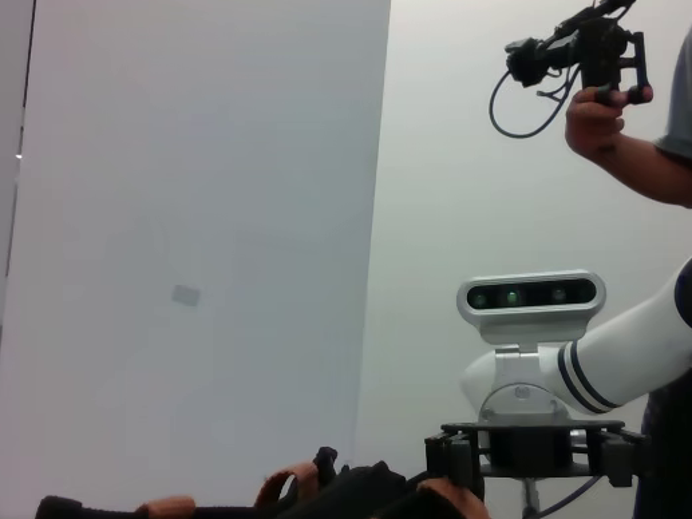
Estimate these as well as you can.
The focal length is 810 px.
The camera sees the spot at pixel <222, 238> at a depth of 87.1 centimeters.
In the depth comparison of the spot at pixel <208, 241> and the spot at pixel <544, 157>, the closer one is the spot at pixel <208, 241>.
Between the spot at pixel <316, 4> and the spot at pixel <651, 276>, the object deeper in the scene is the spot at pixel <651, 276>.
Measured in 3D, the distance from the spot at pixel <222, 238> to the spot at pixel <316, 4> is 27.1 centimeters.
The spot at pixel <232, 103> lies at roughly 87.5 centimeters from the camera.
